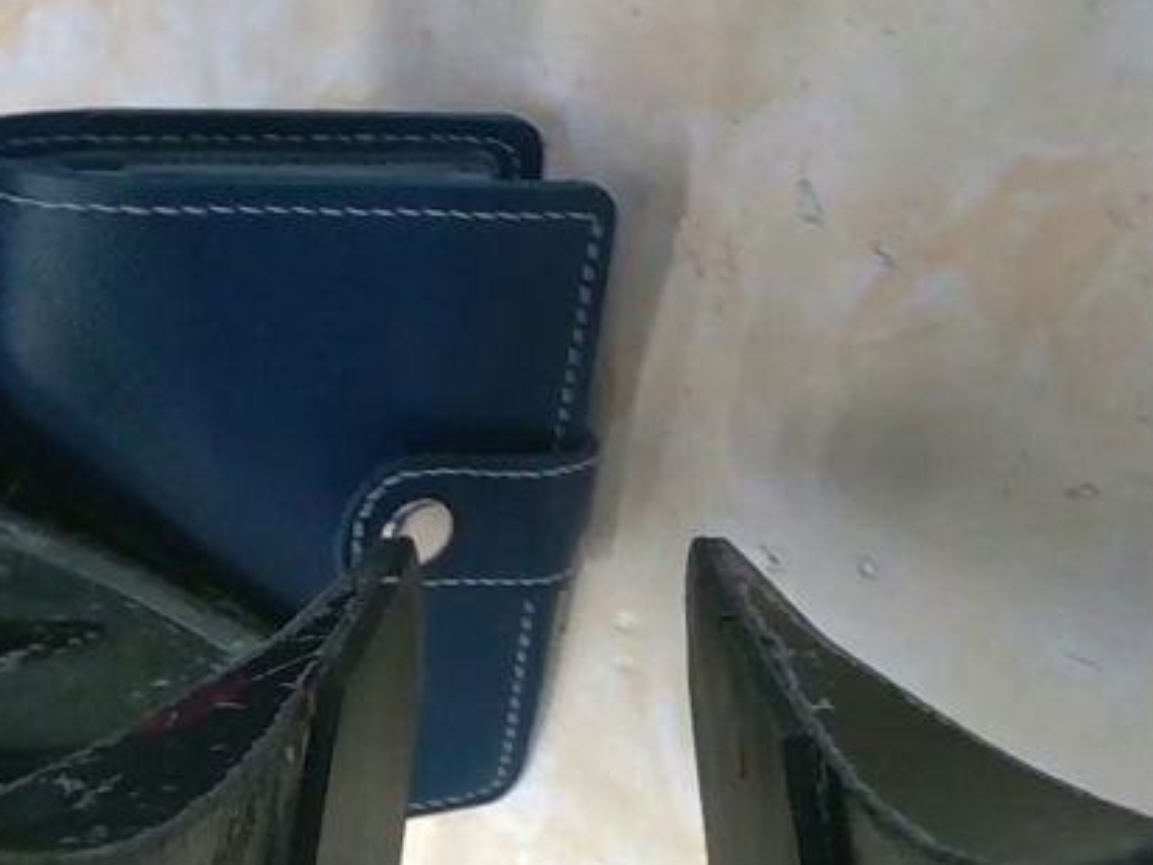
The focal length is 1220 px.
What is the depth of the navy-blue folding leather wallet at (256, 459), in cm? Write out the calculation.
Physical size ≈ 7.1 cm
Opposite edges: (16, 456), (595, 465)
Size in the image = √((595 - 16)² + (465 - 456)²) = 579 px
Distance = focal length · physical size / size in the image = 1220 · 7.1 / 579 = 15.0 cm
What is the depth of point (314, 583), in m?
0.159
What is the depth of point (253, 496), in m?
0.150
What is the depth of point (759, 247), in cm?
15.6
